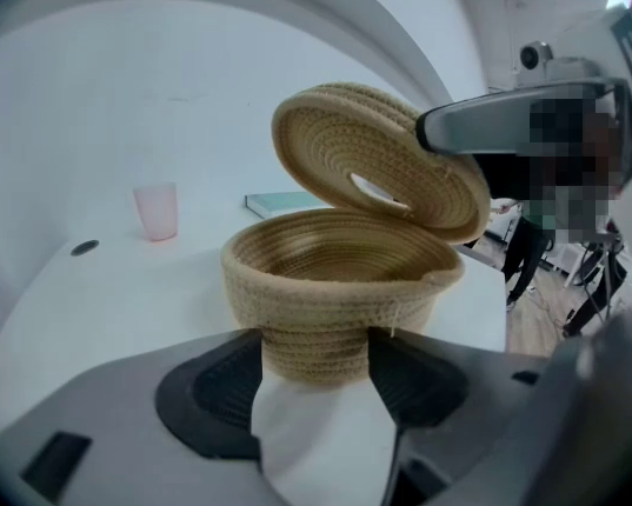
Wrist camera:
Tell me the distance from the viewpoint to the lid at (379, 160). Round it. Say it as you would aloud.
Thirteen centimetres.

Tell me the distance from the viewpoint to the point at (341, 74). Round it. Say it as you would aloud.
Forty-five centimetres.

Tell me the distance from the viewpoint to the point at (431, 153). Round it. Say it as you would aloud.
Eight centimetres.

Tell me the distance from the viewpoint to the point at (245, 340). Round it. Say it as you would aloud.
Seven centimetres.

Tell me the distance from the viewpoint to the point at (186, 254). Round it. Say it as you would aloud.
Twenty-four centimetres.

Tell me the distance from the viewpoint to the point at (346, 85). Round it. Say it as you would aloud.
Nine centimetres.

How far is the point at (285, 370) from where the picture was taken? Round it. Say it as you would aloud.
Eleven centimetres.

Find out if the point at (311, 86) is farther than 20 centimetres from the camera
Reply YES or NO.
YES.

